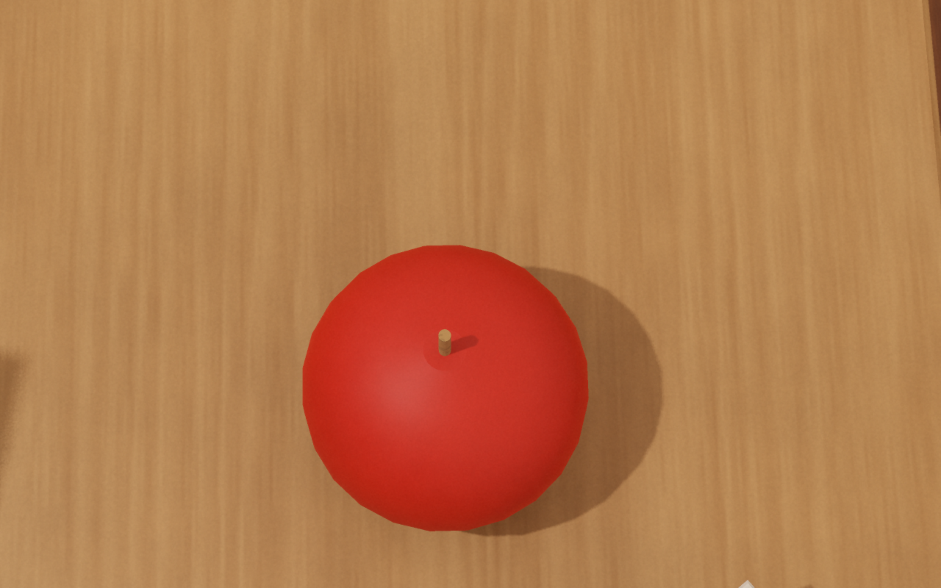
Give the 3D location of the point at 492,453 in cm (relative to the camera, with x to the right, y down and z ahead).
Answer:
(0.4, 3.2, 49.7)

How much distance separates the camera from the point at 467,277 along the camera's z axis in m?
0.51

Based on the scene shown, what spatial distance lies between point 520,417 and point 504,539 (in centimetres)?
5.3

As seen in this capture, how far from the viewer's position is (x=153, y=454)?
0.55 meters

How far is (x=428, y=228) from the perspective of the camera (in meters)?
0.56

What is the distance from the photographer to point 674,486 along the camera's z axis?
0.55 meters

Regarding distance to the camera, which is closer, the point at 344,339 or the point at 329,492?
the point at 344,339

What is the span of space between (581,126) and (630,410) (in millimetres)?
69

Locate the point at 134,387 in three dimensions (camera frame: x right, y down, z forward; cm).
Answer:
(-7.5, 2.1, 55.2)

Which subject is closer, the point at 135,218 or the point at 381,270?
the point at 381,270

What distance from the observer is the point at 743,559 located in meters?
0.54

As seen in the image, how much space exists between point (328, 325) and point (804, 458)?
4.50 inches

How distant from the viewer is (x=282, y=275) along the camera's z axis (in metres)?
0.56

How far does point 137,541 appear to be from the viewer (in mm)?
541

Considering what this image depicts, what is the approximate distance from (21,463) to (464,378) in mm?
113

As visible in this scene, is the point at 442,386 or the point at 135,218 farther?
the point at 135,218

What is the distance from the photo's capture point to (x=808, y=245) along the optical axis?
0.56 metres

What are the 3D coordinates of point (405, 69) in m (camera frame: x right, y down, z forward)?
(-0.015, -0.053, 0.576)

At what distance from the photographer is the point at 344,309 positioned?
0.51m

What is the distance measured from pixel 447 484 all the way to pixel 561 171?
100 millimetres

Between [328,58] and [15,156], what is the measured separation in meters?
0.08
